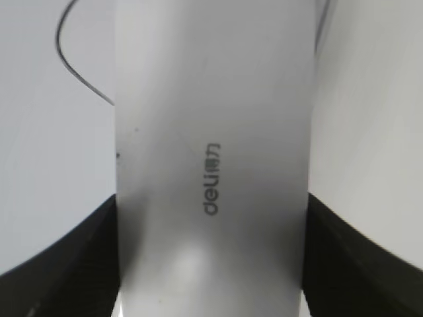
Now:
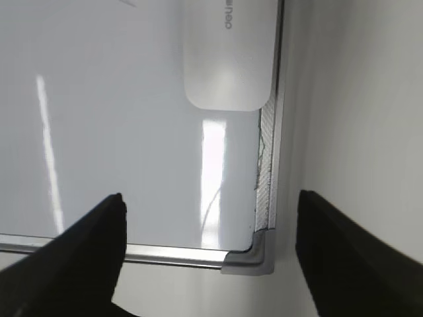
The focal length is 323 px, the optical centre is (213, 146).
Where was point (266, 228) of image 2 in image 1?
out of view
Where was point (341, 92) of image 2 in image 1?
hidden
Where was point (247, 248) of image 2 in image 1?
out of view
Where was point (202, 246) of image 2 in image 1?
out of view
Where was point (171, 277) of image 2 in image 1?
out of view
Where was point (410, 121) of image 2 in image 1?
hidden
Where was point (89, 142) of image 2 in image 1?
hidden
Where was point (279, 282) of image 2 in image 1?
out of view
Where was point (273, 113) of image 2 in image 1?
hidden
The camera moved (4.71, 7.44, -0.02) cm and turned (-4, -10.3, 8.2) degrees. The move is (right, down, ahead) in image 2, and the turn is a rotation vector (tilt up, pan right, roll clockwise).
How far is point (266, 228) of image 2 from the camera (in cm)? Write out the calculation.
Match in image 1: out of view, so can't triangulate
Depth by eye ≈ 28.2 cm
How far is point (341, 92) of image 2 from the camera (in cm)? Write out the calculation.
Match in image 1: hidden, so can't triangulate
Depth by eye ≈ 25.4 cm
